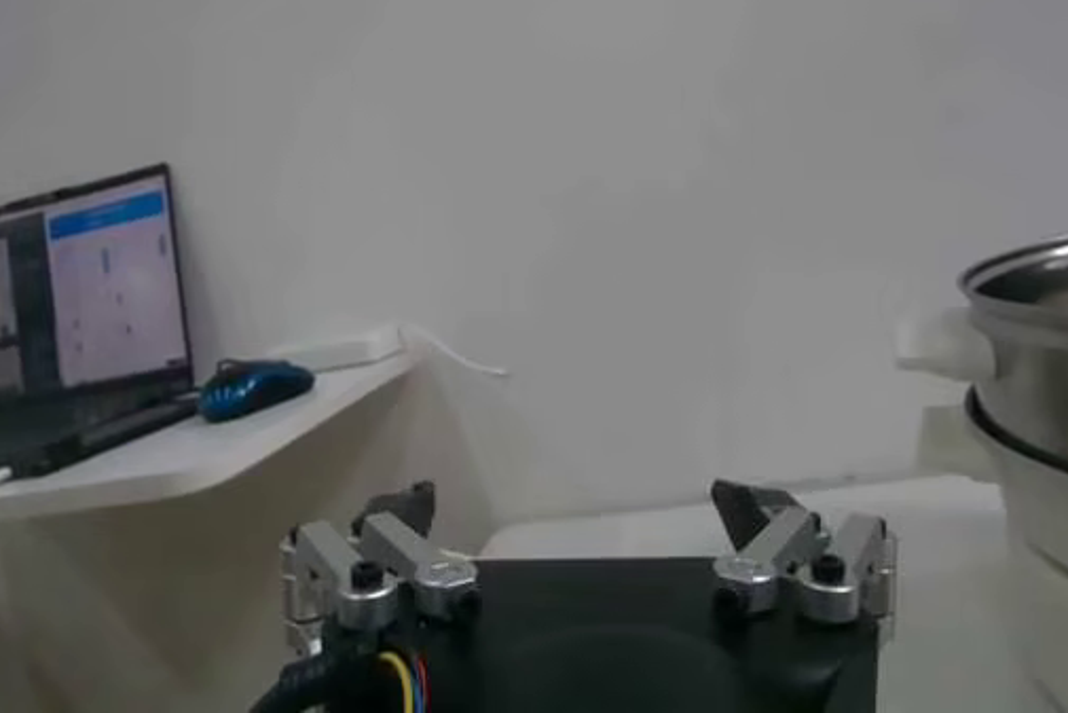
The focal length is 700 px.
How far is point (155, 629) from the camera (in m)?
0.859
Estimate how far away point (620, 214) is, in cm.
66.4
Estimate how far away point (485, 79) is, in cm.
66.9
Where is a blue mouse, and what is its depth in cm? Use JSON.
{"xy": [248, 388], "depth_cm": 52.1}
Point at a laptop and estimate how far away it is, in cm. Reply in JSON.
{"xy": [56, 301], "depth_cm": 76.8}
